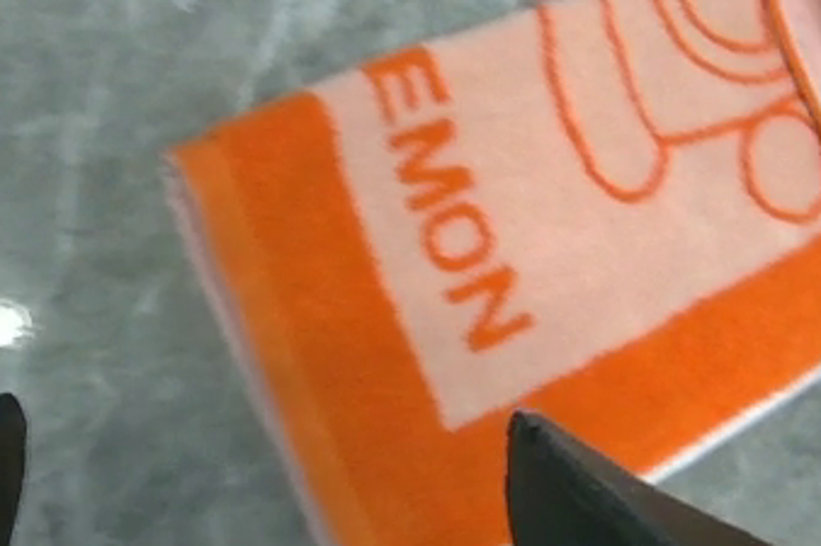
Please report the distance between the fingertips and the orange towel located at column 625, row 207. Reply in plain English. Estimated at 9.7 inches.
